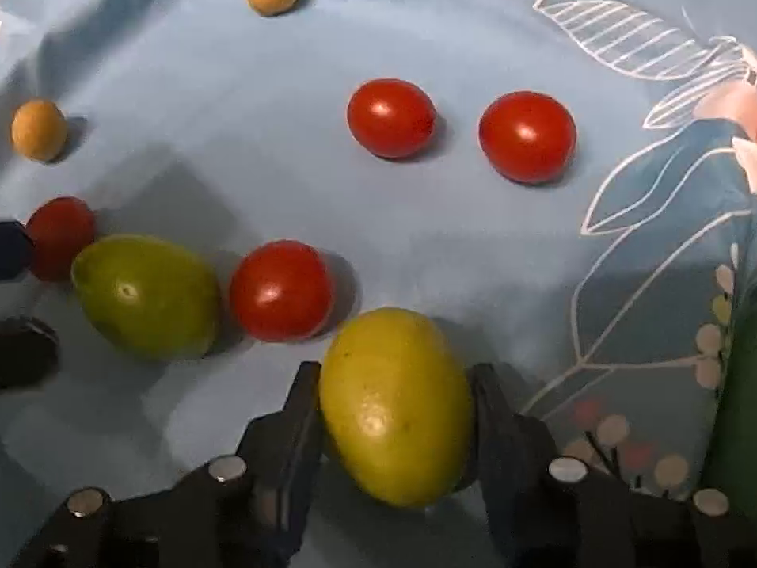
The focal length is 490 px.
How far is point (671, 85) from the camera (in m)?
0.167
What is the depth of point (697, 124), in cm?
15.1
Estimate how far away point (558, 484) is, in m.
0.073
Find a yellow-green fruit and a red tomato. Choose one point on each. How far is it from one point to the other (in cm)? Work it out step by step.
Yellow-green fruit: pixel (397, 408), depth ≈ 9.3 cm
Red tomato: pixel (525, 129), depth ≈ 14.5 cm
Offset in the image plane ≈ 8.0 cm
Depth offset = 14.5 − 9.3 = 5.2 cm
Straight-line distance = √(offset in the image plane² + depth offset²) = √(8.0² + 5.2²) = 9.5 cm
